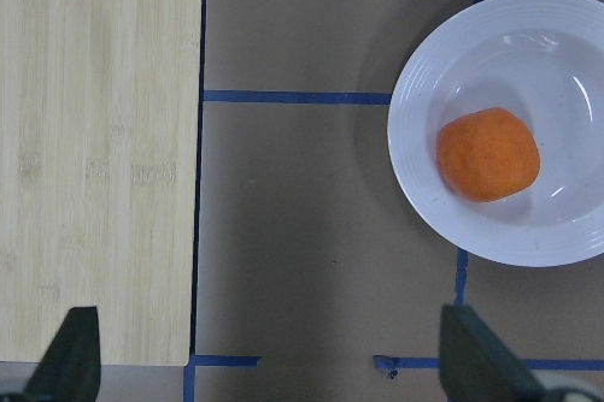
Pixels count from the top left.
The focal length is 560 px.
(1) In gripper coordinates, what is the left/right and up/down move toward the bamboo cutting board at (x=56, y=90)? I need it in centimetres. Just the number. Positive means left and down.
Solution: +15.3, -4.7
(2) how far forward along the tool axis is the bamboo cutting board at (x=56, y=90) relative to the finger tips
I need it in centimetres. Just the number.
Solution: 31.2
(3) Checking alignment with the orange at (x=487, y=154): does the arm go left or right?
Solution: right
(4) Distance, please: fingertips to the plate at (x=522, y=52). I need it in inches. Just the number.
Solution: 16.0
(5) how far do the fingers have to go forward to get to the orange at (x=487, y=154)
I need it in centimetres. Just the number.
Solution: 29.3
